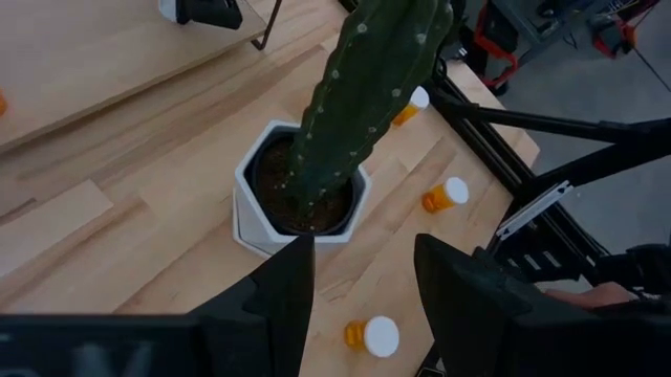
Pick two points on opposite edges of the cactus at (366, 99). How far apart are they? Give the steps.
Real size ≈ 5.2 cm
Edge pixels: (322, 80), (397, 113)
Apparent size = √((397 − 322)² + (113 − 80)²) = 82 px
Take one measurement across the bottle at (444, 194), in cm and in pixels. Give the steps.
Real size ≈ 7.9 cm
Edge pixels: (421, 202), (467, 187)
Apparent size = √((467 − 421)² + (202 − 187)²) = 48 px
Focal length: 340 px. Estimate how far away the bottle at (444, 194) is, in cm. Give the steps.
Distance from the camera = focal length × real size / apparent size = 340 × 7.9 / 48 = 56.0 cm
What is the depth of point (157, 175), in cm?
41.9
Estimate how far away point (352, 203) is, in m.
0.36
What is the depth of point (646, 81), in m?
3.74
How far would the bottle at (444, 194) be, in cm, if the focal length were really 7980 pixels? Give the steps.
Distance from the camera = focal length × real size / apparent size = 7980 × 7.9 / 48 = 1313.4 cm
